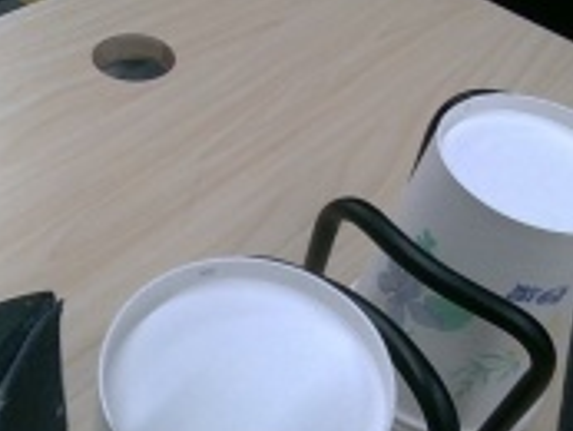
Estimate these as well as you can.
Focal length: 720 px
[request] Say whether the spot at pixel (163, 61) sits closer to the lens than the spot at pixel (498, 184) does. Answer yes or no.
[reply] no
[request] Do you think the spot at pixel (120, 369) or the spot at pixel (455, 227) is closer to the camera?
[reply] the spot at pixel (120, 369)
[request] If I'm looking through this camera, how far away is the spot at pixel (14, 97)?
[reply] 0.393 metres
